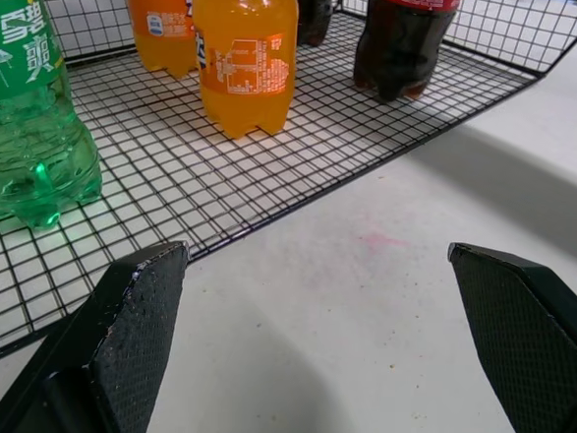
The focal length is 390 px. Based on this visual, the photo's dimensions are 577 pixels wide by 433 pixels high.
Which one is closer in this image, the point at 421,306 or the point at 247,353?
the point at 247,353

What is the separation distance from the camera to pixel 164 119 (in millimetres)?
274

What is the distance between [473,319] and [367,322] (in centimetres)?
6.8

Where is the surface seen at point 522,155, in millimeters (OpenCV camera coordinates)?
(156, -40, 259)

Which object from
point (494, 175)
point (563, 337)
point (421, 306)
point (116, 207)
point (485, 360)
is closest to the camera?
point (563, 337)

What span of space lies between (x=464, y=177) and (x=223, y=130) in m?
0.158

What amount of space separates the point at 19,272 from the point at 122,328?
14.1 centimetres

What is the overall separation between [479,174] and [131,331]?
232mm

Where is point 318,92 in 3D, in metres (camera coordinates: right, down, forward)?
(0.024, -0.101, 0.317)

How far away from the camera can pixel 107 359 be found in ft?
0.195

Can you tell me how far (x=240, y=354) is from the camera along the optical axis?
0.144 meters

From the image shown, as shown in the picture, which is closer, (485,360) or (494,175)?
(485,360)

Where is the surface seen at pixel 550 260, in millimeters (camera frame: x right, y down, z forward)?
(129, 22, 190)

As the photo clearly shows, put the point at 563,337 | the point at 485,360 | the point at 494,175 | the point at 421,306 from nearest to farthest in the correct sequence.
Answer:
1. the point at 563,337
2. the point at 485,360
3. the point at 421,306
4. the point at 494,175

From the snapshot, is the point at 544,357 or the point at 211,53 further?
the point at 211,53

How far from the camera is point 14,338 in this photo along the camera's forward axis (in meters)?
0.145

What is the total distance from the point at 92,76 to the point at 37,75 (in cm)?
19.0

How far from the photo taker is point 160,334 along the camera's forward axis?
0.267 feet

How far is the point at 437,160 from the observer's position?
0.250 metres

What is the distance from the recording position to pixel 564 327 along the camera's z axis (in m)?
0.062

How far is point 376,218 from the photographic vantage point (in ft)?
0.676

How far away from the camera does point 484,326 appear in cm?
8.8

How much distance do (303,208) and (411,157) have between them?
8.9 cm
